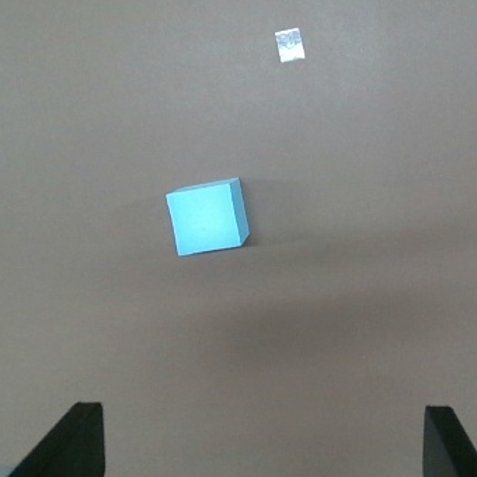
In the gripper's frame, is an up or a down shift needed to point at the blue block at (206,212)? up
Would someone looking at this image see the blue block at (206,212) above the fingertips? yes
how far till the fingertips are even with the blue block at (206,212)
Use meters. 0.338 meters
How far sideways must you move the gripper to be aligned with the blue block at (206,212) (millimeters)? 76 millimeters left
